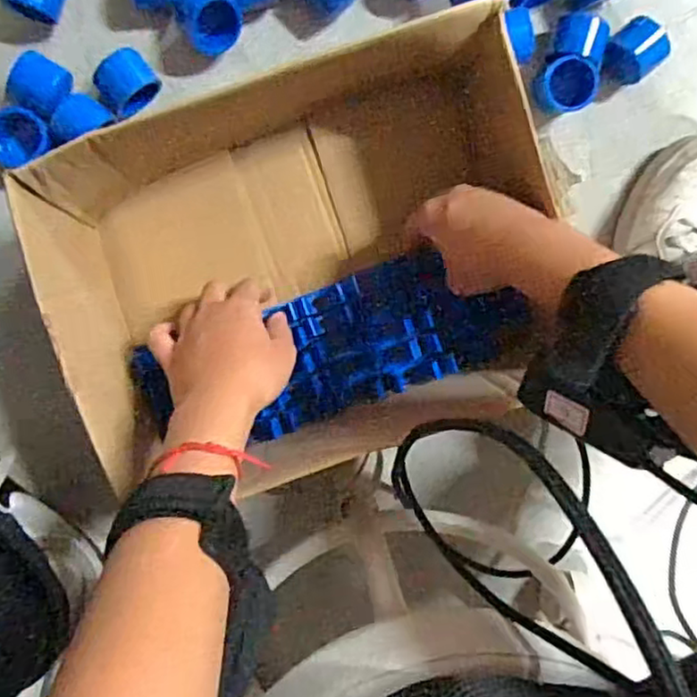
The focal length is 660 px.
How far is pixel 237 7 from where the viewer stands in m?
0.427

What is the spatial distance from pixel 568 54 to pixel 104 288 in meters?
0.363

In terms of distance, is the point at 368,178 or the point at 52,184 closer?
the point at 52,184

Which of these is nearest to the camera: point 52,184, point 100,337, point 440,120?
point 52,184

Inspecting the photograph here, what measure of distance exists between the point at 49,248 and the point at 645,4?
0.455m

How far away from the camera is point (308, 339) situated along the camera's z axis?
18.39 inches

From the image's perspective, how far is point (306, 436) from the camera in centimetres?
47.2

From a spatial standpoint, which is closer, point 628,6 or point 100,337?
point 100,337

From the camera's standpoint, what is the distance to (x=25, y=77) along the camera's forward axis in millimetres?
414

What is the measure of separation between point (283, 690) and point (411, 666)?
0.229 feet

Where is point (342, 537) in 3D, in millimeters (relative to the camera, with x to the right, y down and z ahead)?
(-5, 127, 456)

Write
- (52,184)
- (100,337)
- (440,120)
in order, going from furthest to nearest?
(440,120)
(100,337)
(52,184)

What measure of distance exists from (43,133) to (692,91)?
480 millimetres

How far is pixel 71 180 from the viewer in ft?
1.228

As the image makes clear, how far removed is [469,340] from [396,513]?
133 millimetres

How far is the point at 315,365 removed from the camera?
1.548 feet

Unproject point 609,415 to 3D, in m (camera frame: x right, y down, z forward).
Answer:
(0.120, 0.030, 0.313)

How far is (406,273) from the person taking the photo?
0.465 meters

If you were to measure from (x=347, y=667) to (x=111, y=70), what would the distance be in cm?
39.1

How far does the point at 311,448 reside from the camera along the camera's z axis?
471 millimetres

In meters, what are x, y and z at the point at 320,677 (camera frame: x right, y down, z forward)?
(-0.015, 0.169, 0.350)

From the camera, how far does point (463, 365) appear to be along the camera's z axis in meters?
0.471
